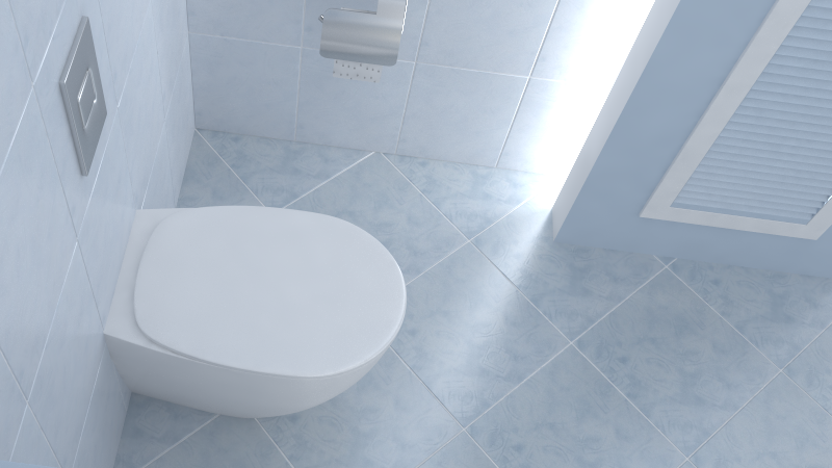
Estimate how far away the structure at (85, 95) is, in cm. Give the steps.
Endpoints: (82, 16), (86, 175)
Real size: about 21.7 cm
Apparent size = sqrt((86 - 82)^2 + (175 - 16)^2) = 159 px
Focal length: about 920 px
Distance = focal length * real size / apparent size = 920 * 21.7 / 159 = 125.6 cm
